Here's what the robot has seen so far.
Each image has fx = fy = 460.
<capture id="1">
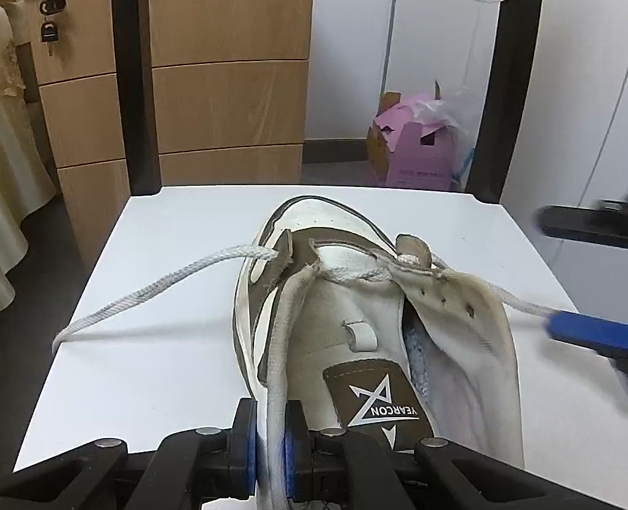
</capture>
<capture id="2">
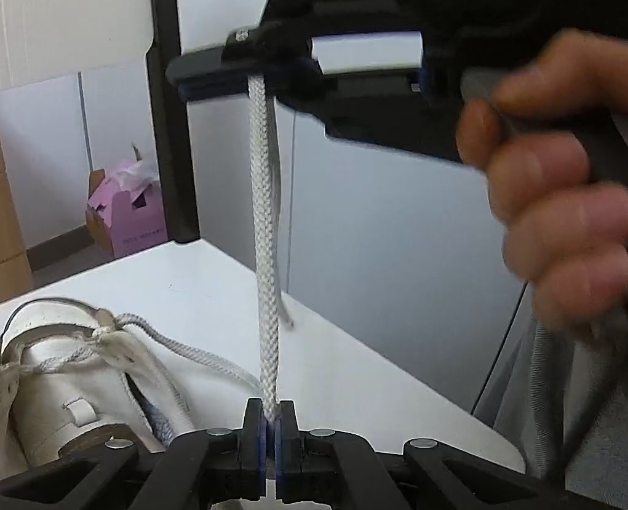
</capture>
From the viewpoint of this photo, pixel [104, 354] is 20.2cm away.
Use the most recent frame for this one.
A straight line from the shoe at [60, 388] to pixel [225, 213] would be 63.6cm long.
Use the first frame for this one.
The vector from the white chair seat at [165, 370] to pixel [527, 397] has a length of 21.1cm.
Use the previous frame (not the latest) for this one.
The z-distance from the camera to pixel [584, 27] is 49.2cm.
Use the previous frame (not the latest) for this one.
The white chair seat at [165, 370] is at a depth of 24.0cm.
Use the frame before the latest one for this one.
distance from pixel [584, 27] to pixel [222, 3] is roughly 49.4cm
